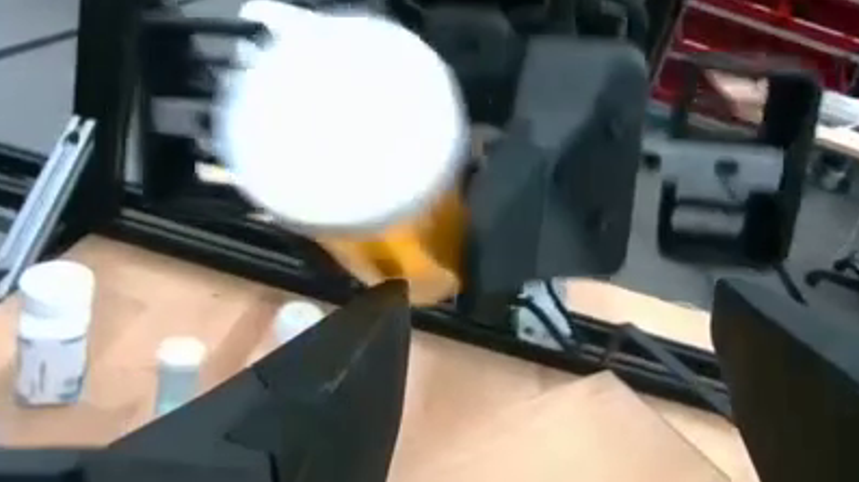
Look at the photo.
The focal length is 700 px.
Q: I'd like the real length of the bottle at (53, 286), please. Report lengths in millimetres.
A: Estimated 94mm.
Q: Camera-to-bottle at (53, 286) range? Report lengths in millimetres.
A: Depth: 421mm.
